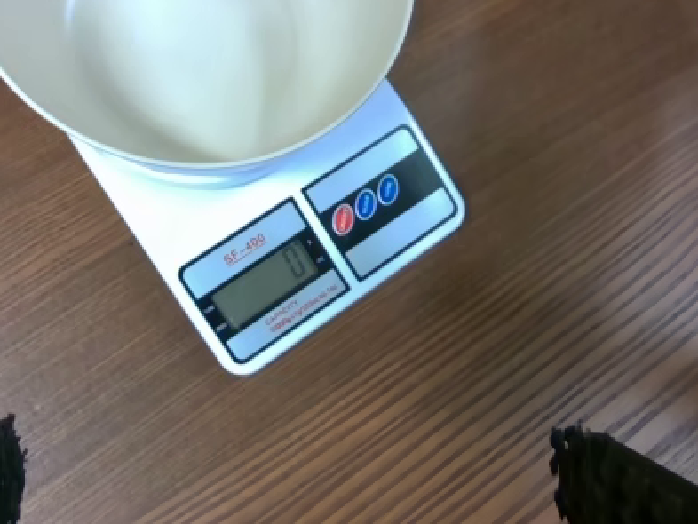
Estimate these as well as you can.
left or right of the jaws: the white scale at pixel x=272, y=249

left

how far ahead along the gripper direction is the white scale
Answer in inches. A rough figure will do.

~7 inches

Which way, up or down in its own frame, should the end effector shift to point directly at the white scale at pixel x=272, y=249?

down

